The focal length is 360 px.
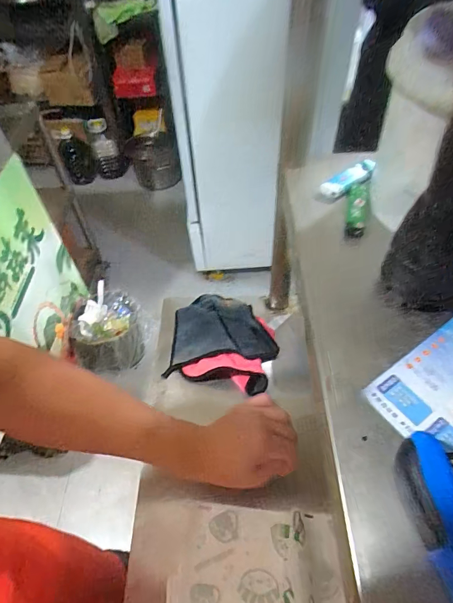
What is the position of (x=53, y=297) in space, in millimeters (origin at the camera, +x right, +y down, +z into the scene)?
(-565, -14, 1179)

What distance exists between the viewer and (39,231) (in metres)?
1.093

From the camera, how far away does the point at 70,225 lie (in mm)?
1666

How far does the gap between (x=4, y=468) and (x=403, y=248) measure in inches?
56.41

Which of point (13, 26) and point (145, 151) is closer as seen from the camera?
point (13, 26)

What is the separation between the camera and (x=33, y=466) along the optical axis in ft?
4.091

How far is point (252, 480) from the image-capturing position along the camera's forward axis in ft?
1.312

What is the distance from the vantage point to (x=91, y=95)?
6.017 feet

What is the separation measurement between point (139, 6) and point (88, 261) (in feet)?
3.898

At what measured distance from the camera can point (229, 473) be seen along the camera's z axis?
398 millimetres

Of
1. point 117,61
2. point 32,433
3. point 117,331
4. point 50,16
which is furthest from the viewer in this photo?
point 117,61

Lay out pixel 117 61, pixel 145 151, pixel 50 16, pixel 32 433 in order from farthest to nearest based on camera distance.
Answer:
pixel 145 151
pixel 117 61
pixel 50 16
pixel 32 433

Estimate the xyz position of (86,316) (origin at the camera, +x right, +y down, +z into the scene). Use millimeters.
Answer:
(-491, 52, 1264)

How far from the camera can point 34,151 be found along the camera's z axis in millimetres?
1871

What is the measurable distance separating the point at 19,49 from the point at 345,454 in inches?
81.44

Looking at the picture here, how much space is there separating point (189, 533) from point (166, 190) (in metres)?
1.985

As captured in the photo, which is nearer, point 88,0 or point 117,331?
point 117,331

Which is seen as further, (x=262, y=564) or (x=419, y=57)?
(x=262, y=564)

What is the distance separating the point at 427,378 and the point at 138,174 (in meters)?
2.098

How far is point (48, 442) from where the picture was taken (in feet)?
1.161

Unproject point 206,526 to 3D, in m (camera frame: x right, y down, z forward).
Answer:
(-0.024, 0.264, 0.424)

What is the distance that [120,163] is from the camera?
208.1 cm

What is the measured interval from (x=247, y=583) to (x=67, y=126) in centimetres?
211.5
